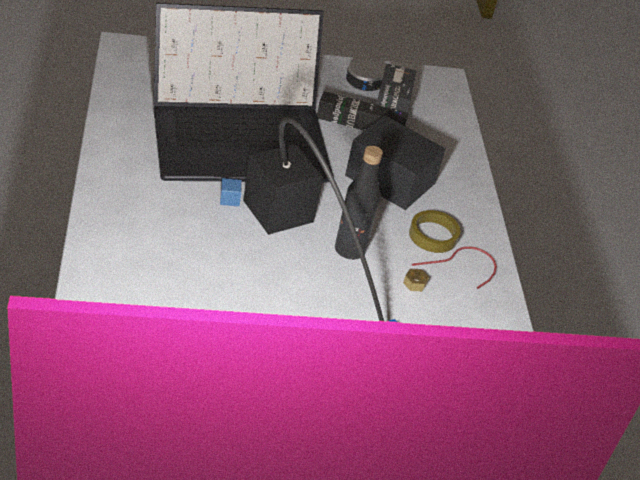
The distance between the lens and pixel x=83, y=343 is 1.4 meters.
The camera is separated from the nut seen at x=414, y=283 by 1.9 meters.
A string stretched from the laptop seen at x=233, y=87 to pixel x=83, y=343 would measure 1.0 meters.
